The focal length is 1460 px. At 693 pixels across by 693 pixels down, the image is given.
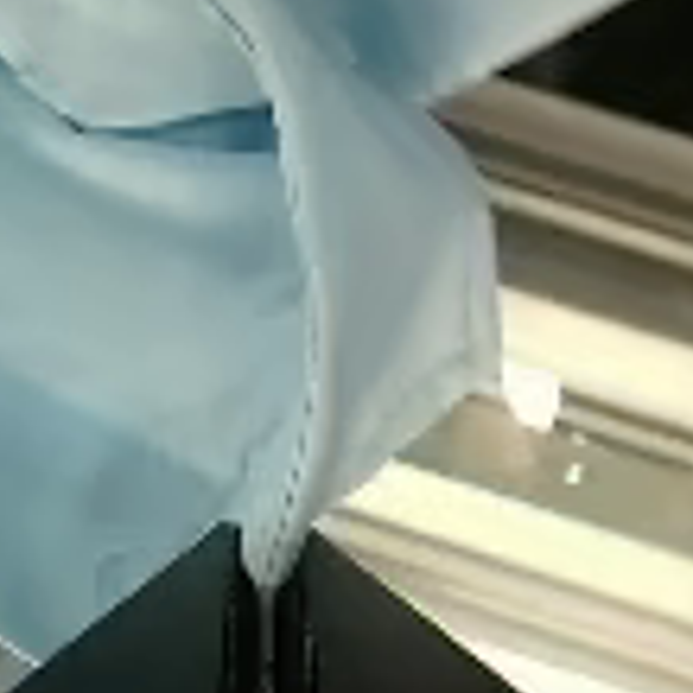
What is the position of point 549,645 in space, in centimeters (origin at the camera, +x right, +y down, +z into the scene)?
(4.7, 7.0, 34.9)

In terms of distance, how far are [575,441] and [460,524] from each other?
0.141ft

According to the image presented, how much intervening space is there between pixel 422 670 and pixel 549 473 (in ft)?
0.538

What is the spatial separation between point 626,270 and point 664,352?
2.0cm

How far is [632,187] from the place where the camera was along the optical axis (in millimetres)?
224

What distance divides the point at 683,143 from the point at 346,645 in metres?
0.114

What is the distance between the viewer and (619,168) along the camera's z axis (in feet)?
0.728

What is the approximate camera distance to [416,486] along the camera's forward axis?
11.83 inches

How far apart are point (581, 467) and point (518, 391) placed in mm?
26

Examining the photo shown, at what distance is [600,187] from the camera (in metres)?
0.225

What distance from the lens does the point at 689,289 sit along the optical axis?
23.9 cm

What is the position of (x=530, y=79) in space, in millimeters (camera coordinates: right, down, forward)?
(26, -38, 211)

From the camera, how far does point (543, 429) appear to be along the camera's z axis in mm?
274

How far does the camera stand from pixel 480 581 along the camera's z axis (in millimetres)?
329

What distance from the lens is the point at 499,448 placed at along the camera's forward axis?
0.282 metres

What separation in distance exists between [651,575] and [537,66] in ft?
0.455

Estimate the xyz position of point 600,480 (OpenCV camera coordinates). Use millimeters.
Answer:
(48, 25, 284)

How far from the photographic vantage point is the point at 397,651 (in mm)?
130
